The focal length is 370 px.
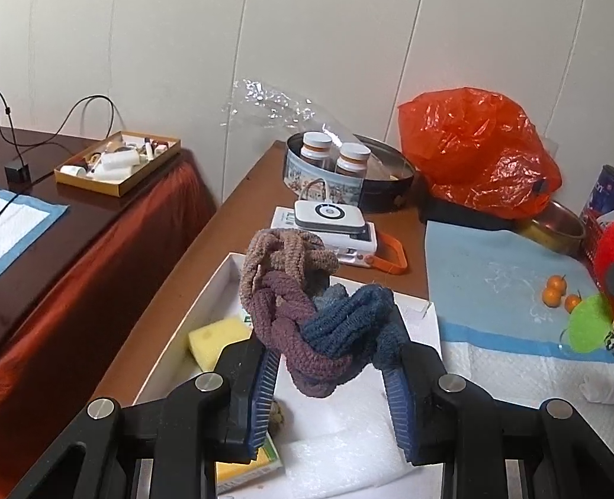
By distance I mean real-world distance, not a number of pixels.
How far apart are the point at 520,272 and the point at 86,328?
748 mm

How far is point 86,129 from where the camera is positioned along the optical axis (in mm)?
934

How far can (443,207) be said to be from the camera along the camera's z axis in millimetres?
622

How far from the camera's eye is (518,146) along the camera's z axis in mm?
560

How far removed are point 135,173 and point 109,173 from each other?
65 millimetres

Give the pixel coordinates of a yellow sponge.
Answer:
(214, 343)

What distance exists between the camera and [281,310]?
0.096m

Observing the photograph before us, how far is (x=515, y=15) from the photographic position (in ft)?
1.956

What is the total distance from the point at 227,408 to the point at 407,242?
542 mm

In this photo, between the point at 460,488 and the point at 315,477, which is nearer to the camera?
the point at 460,488

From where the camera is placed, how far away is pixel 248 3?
2.270 feet

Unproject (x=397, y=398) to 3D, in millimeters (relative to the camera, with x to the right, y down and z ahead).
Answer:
(22, 37, 82)

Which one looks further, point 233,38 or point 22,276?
point 233,38

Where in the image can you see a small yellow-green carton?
[249, 467]

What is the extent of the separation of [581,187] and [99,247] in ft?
3.767

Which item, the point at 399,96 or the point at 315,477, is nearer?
the point at 315,477

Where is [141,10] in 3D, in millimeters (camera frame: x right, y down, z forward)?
(-438, -604, 720)

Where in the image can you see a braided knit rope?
(314, 315)

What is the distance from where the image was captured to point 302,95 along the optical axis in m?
0.801

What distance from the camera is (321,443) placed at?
261 millimetres
